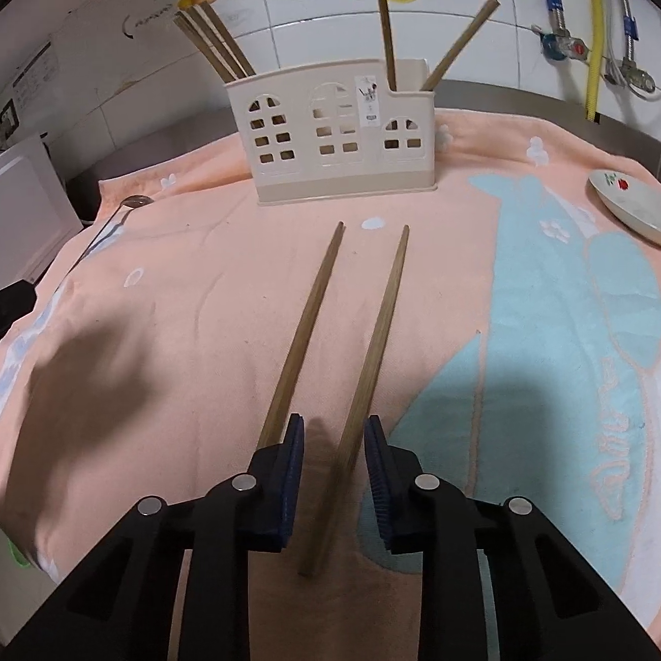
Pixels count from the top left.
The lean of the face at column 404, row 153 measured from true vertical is 2 degrees.
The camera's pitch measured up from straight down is 43 degrees.
